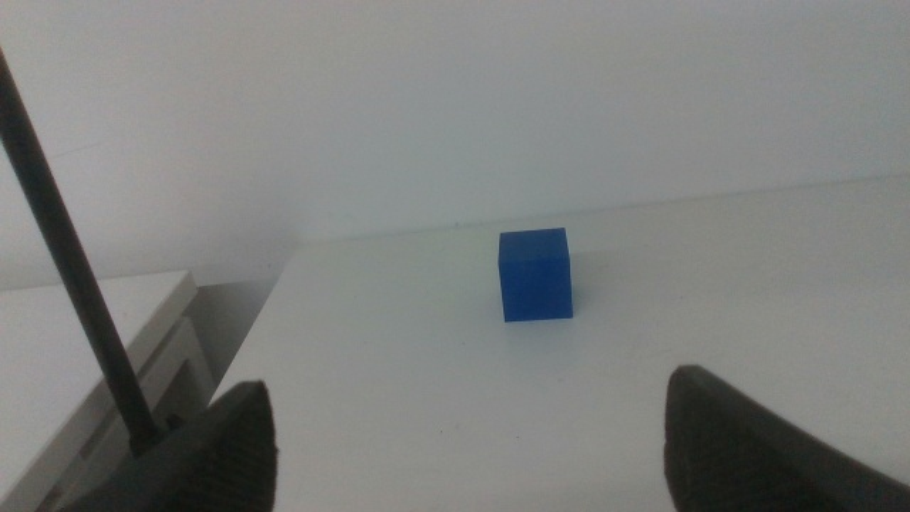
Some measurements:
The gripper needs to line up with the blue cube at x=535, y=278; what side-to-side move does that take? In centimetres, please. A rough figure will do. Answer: right 5 cm
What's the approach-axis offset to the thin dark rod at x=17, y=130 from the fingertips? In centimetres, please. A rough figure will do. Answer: about 29 cm
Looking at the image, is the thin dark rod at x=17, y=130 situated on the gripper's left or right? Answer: left
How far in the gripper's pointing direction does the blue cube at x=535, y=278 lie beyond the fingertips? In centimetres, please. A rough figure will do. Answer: about 32 cm
